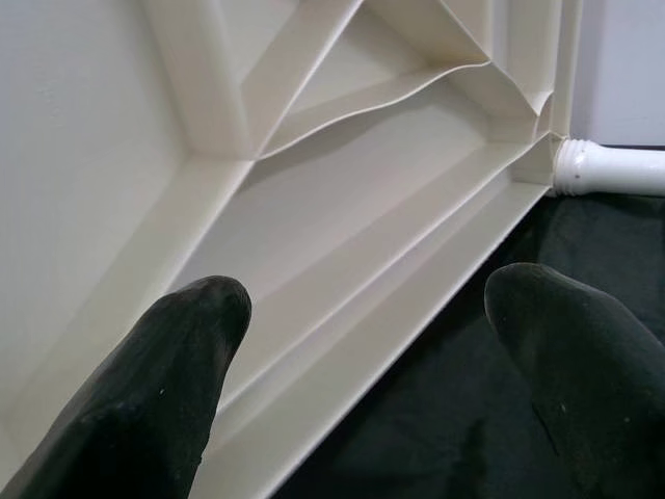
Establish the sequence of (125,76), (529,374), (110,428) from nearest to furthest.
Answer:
(110,428), (529,374), (125,76)

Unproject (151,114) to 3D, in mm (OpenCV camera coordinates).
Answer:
(-55, -40, 128)

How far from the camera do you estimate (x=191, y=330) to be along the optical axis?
7.2cm

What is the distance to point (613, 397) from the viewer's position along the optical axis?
6.2cm

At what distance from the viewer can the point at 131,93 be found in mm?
123

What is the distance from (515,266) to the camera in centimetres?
8.4

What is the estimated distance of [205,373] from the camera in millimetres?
78

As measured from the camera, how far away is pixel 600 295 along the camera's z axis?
0.072 metres

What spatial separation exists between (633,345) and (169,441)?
0.072m

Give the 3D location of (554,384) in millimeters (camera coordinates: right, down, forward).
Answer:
(40, 25, 76)

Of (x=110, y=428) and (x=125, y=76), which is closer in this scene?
(x=110, y=428)

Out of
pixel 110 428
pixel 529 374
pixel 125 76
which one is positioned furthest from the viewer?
pixel 125 76

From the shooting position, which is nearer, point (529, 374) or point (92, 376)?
point (92, 376)

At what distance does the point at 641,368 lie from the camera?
5.9 cm

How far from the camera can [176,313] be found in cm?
7.2

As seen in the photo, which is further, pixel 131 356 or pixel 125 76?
pixel 125 76

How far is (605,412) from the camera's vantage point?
0.064 meters

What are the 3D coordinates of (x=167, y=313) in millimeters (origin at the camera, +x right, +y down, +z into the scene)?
(-28, 12, 72)

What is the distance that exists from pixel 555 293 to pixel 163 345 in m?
0.069

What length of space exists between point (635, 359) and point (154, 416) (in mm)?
70
